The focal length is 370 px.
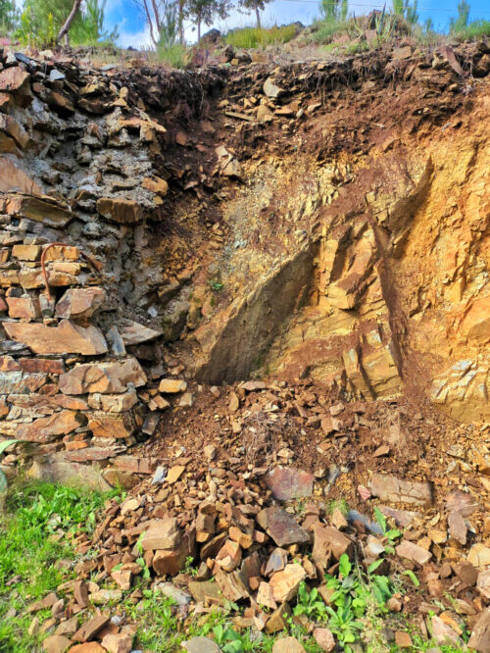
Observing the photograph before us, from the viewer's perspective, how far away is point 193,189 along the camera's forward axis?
5176 millimetres

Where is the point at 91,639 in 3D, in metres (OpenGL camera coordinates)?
(-0.95, -1.94, -2.31)

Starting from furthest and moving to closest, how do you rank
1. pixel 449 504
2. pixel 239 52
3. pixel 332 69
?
pixel 239 52 > pixel 332 69 > pixel 449 504

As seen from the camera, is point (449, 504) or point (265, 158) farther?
point (265, 158)

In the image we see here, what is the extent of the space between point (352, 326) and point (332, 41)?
6.17m

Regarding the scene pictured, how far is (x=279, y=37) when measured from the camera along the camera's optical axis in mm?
7863

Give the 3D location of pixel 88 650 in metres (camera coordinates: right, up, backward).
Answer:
(-0.93, -1.93, -2.23)

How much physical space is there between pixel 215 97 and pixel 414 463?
232 inches

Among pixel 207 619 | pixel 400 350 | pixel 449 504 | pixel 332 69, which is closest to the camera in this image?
pixel 207 619

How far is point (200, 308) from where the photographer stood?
470 cm

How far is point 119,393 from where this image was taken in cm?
366

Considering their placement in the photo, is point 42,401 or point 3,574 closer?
point 3,574

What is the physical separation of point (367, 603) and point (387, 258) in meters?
3.77

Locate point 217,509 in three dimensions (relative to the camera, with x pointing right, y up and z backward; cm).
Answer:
(-23, -148, -302)

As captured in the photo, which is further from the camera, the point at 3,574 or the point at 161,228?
the point at 161,228

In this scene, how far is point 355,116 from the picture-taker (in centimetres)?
534

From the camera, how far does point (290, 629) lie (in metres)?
2.45

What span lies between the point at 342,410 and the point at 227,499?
1678 millimetres

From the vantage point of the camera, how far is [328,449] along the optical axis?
3781 millimetres

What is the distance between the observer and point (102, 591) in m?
2.63

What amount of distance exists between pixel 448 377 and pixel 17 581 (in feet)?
15.1

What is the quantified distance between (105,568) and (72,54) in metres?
7.58

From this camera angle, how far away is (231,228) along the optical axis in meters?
5.10
